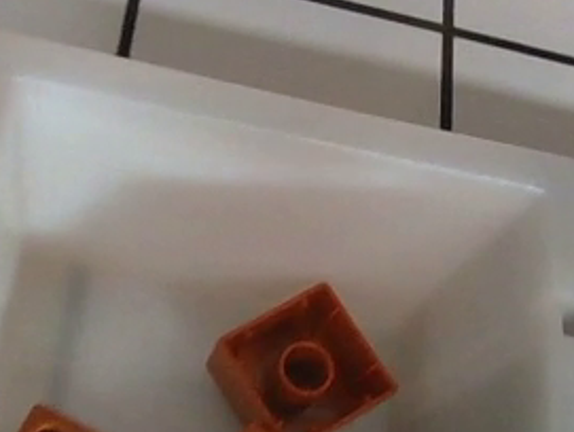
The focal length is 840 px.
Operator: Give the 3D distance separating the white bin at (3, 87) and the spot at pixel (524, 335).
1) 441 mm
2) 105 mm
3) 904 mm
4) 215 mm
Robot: 2
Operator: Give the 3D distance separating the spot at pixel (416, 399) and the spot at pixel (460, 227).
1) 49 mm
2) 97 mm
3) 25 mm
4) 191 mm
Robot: 1
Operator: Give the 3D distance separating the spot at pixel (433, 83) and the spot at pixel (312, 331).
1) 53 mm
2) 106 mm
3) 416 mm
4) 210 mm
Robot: 2
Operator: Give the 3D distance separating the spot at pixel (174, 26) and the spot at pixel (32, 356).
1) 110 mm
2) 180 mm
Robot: 1
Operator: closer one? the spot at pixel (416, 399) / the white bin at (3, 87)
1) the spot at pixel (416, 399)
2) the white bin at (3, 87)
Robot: 2
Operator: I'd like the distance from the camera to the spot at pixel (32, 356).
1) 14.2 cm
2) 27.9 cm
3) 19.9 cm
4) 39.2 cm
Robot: 3
